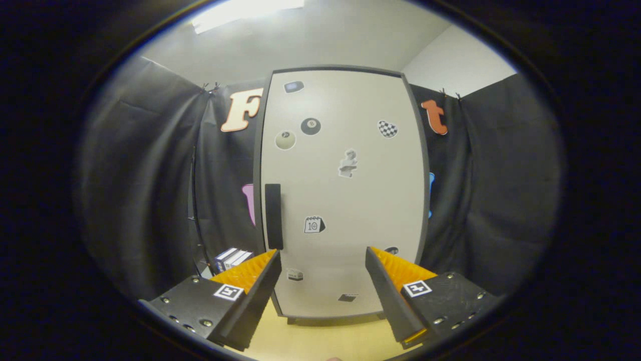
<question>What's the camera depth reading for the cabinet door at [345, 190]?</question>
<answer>The depth is 10.7 in.</answer>
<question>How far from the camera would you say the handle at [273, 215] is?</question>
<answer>It's about 10.0 in away.</answer>
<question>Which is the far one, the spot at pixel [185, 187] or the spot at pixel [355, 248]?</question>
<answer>The spot at pixel [185, 187] is more distant.</answer>
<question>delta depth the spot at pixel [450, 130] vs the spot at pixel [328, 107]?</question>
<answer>Close to 16.0 in.</answer>
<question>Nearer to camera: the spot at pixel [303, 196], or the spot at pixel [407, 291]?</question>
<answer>The spot at pixel [407, 291], it seems.</answer>
